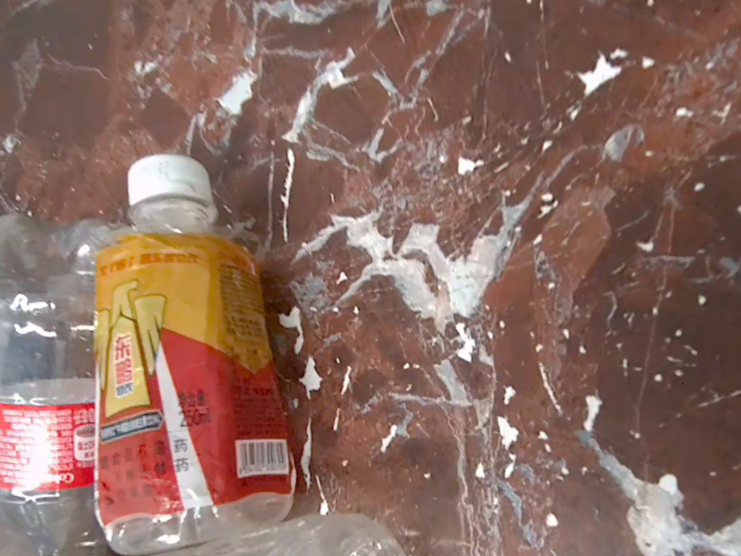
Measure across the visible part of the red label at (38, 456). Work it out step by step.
Physical span: about 3.1 cm
Edges: (38, 405), (38, 492)
Apparent span = 492 - 405 = 87 px
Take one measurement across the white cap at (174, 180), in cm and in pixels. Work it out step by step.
Physical span: about 2.9 cm
Edges: (127, 180), (208, 180)
Apparent span = 208 - 127 = 81 px
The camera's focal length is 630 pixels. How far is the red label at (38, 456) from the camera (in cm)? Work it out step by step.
Distance from the camera = focal length * physical span / apparent span = 630 * 3.1 / 87 = 22.4 cm
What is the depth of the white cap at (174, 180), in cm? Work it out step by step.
Distance from the camera = focal length * physical span / apparent span = 630 * 2.9 / 81 = 22.6 cm
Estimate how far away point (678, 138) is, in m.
0.188
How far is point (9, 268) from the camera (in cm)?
23.5
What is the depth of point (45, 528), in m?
0.250
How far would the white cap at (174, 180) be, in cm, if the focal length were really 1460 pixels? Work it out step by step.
Distance from the camera = focal length * physical span / apparent span = 1460 * 2.9 / 81 = 52.3 cm
